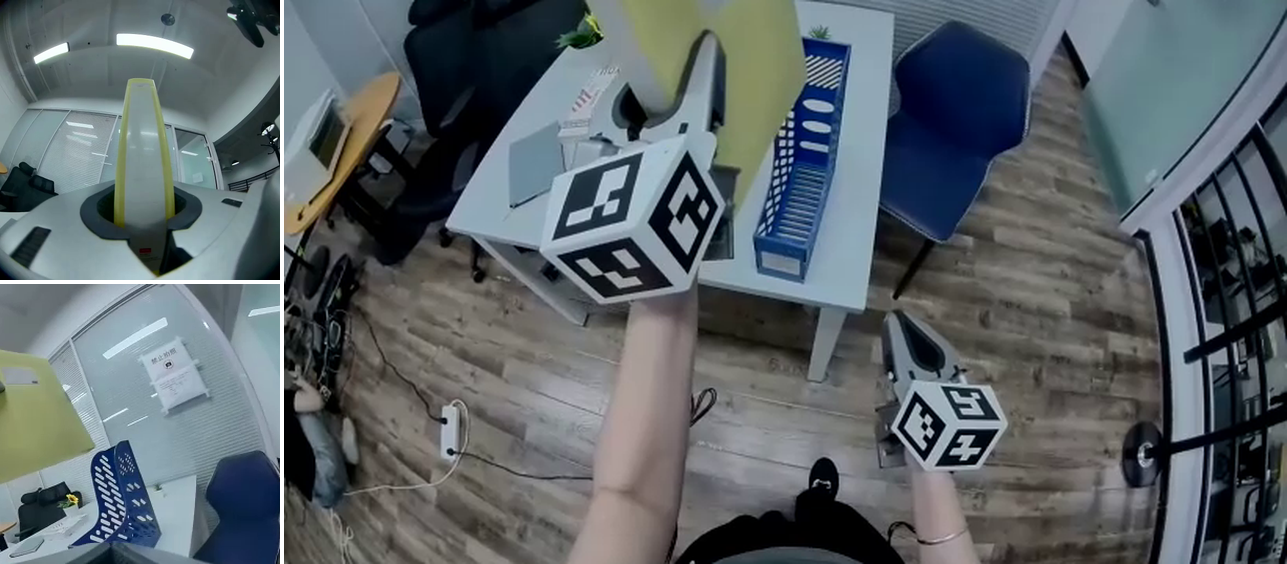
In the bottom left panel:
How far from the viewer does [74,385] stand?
4.856ft

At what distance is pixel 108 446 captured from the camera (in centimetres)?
130.8

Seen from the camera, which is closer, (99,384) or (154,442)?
(154,442)

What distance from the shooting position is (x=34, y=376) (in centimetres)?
36.8

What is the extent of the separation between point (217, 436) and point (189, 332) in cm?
77.3

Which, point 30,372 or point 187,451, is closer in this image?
point 30,372

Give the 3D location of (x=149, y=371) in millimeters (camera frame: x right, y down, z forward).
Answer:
(75, -396, 1232)

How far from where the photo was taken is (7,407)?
258 millimetres

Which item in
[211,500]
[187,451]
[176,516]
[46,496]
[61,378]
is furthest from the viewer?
[61,378]

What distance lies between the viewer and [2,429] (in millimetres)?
227

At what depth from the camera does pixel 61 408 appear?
39.8 cm

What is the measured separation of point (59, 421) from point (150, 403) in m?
0.91

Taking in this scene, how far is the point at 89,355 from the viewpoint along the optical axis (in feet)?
4.73

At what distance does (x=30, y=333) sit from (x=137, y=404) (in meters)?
1.87

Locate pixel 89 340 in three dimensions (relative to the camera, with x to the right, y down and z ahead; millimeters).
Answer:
(-448, -825, 1460)

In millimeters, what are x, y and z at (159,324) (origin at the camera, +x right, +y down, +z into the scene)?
(175, -794, 1243)

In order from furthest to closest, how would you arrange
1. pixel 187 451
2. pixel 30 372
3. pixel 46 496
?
1. pixel 46 496
2. pixel 187 451
3. pixel 30 372

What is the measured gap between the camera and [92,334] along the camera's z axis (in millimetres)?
1454

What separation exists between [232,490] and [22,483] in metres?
2.42

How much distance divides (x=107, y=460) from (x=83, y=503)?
1.21m

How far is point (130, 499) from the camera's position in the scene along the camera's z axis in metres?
0.35

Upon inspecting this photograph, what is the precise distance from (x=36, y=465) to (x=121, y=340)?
1.35 m
